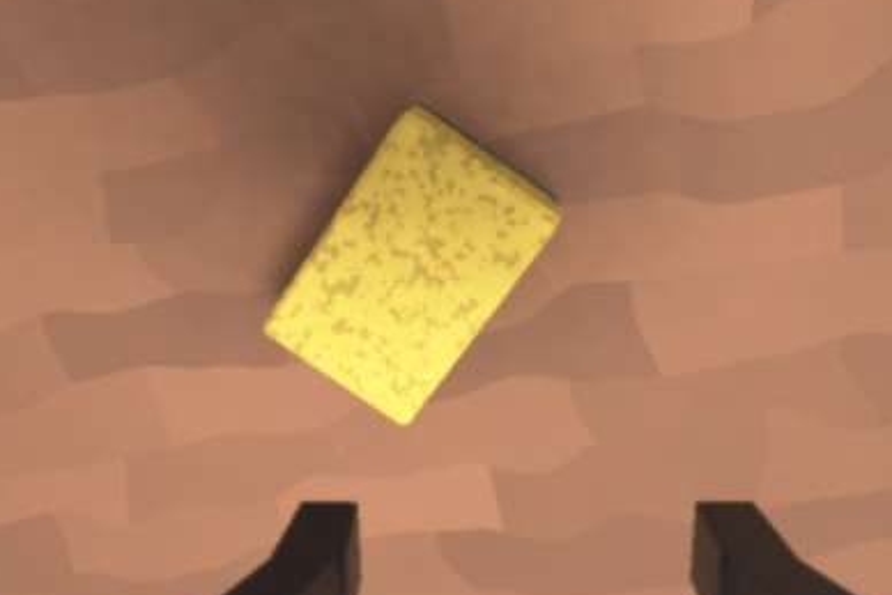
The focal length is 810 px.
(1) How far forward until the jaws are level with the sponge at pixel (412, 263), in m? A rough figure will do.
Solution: Roughly 0.11 m.
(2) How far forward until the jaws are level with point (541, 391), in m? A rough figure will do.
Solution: Roughly 0.13 m.
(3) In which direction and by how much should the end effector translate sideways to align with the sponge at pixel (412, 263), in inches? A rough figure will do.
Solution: Left by 1 in.
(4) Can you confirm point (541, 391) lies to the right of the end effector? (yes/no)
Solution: Yes.
